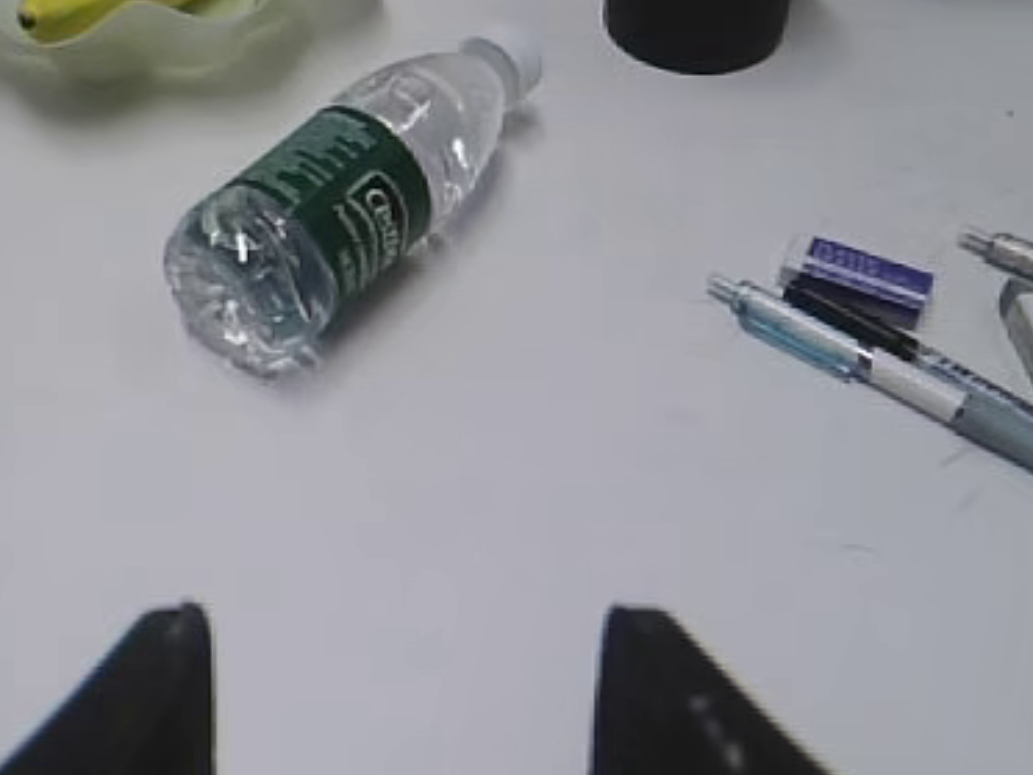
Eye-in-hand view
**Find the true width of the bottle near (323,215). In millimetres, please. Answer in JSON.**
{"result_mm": 56}

